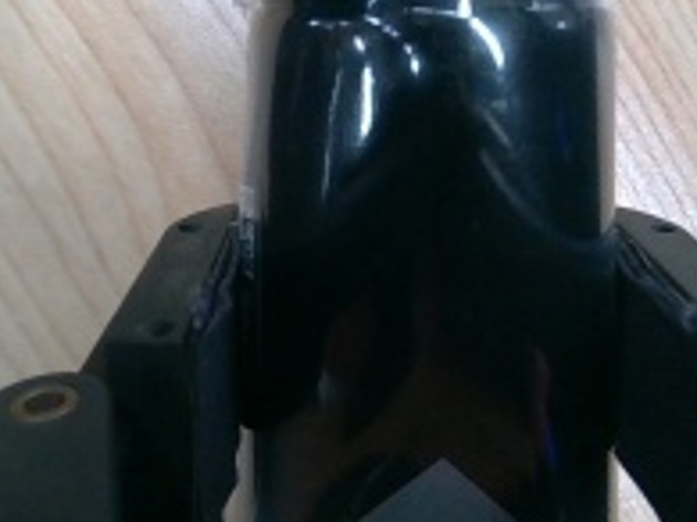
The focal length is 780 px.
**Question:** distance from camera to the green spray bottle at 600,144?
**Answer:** I can't answer that: there isn't a green spray bottle in the photo.

**Question:** Not the pixel distance, the real one: how far is point 659,384 from point 44,455?
**Answer:** My estimate is 0.056 metres.

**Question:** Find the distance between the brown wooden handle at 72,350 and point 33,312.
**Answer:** I can't spot any brown wooden handle.

**Question:** Taking depth into account, what's the distance between point 8,427 and point 69,398?
**Answer:** Looks like 0.005 metres.

**Question:** Find the glossy black bottle. Give the pixel, then the depth in m.
**Answer:** 427,237, 0.074 metres

